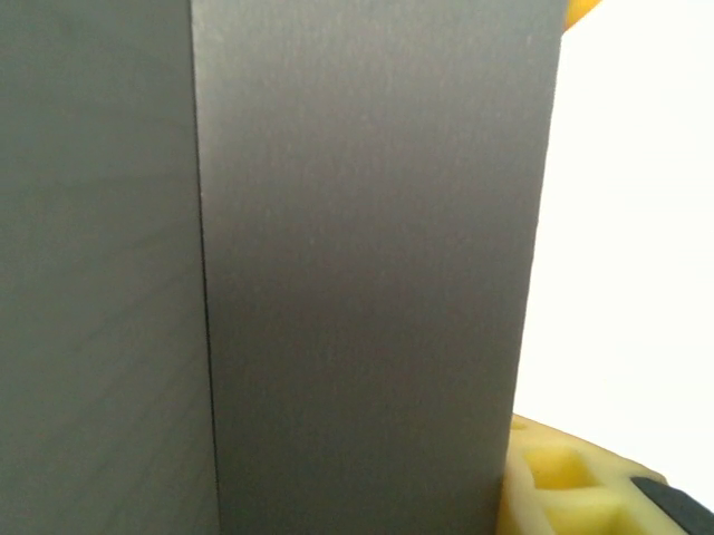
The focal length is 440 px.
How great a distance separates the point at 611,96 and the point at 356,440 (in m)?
0.204

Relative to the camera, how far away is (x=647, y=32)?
0.624ft

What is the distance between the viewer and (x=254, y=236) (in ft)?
0.167

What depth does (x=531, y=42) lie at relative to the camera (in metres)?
0.049

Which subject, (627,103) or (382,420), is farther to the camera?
(627,103)

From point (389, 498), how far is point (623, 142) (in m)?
0.192

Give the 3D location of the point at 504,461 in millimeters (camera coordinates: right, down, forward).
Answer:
(24, 31, 68)

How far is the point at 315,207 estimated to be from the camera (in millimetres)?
51

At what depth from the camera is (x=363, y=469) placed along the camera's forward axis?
0.062m

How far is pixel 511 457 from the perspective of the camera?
7.4cm

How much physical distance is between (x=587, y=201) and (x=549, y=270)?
0.115 feet

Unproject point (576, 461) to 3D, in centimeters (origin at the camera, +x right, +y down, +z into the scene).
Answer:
(3.9, 3.4, 7.7)

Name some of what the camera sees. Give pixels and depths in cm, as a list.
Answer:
- box (368, 279): 5.4 cm

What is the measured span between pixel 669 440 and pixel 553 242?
0.294 ft

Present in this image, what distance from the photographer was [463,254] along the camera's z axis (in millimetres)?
55

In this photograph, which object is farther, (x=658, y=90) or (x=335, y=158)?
(x=658, y=90)

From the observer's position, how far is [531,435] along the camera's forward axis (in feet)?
0.265

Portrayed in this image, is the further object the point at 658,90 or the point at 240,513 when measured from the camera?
the point at 658,90
